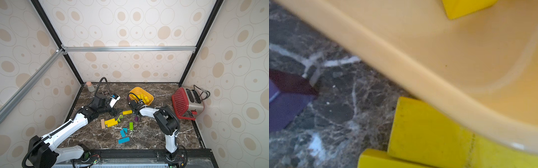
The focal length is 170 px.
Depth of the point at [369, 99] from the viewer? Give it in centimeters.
10.3 centimeters.
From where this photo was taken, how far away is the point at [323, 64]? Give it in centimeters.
10.7 centimeters.
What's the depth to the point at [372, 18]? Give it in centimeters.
10.4 centimeters.
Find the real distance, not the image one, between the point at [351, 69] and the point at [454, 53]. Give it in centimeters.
6.4 centimeters.
